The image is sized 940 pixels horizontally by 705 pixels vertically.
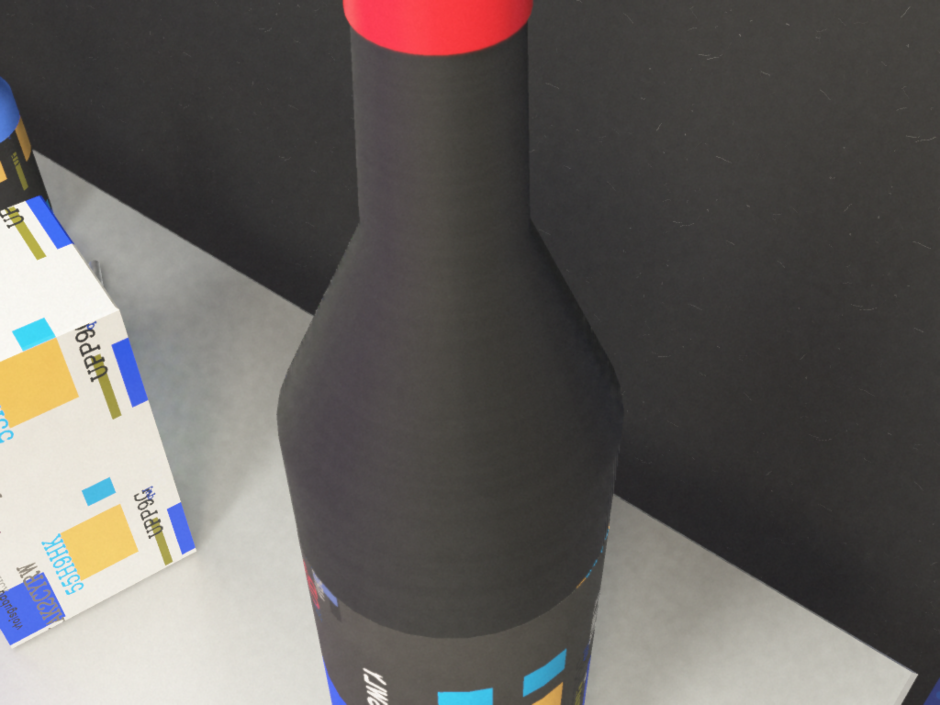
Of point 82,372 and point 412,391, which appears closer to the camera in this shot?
point 412,391

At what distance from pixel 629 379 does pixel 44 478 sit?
1.126 feet

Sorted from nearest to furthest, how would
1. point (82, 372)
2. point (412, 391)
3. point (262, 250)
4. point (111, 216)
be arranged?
point (412, 391) → point (82, 372) → point (111, 216) → point (262, 250)

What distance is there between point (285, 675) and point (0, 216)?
18.4 centimetres

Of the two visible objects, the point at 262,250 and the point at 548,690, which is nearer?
the point at 548,690

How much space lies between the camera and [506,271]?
0.21 metres

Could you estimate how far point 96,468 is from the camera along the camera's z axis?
1.287ft

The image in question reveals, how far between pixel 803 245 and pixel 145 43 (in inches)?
17.67

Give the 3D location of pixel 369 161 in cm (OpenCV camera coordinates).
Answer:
(-1.7, -3.2, 19.9)

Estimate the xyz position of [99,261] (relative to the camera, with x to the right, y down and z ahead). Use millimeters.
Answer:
(-177, -44, 564)

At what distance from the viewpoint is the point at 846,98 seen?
451 millimetres

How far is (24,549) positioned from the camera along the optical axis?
1.300ft

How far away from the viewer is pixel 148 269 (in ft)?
1.84

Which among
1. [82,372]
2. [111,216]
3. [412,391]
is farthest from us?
[111,216]

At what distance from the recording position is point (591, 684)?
41.4 centimetres

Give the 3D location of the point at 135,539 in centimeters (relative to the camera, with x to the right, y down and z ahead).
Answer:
(-12.1, 6.8, 42.7)

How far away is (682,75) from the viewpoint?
49.4 centimetres

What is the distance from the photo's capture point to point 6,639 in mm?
420

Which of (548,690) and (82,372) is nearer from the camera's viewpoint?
(548,690)

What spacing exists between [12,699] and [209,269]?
22.1cm

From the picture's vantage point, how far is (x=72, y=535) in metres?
0.41

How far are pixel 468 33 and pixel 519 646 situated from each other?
0.15 metres

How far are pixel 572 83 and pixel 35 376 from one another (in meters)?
0.29
